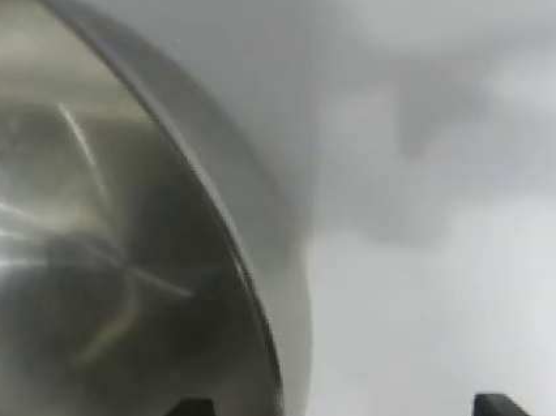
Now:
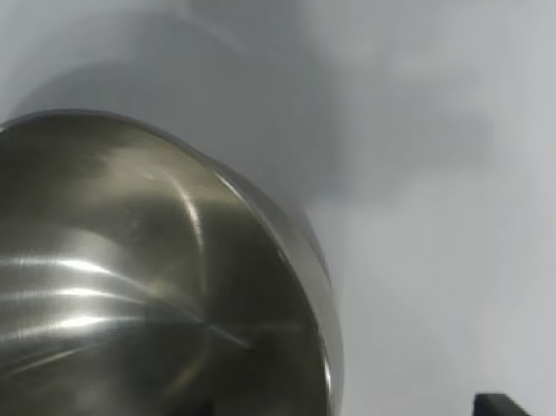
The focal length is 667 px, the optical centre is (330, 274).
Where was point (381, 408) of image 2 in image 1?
[364, 375]
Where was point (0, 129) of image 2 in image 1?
out of view
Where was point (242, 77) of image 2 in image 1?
out of view
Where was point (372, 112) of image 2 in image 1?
out of view
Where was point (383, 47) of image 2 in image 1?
out of view
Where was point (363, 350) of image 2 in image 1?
[338, 299]
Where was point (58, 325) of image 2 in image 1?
out of view
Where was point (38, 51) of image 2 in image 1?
out of view
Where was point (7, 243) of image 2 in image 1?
out of view
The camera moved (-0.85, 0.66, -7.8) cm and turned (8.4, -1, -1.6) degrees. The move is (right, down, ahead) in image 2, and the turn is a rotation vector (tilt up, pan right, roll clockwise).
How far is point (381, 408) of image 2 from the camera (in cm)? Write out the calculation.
Match in image 1: (364, 375)
Lens distortion: small
With the camera's turn undone = (364, 375) rotated by (-8.4, 1, 1.6) degrees = (373, 479)
Shift in y = 479 − 408 = 71 px
Pixels from centre = 479 − 274 = 205 px
Depth = (focal length × move down − pixels from centre × move ahead) ÷ shift = (667 × 0.66 − 205 × (-7.8)) ÷ 71 = (440.22 − (-1599)) ÷ 71 = 2039.22 ÷ 71 = 28.7 cm
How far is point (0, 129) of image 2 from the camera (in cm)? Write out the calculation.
Match in image 1: out of view, so can't triangulate
Depth ≈ 22.5 cm
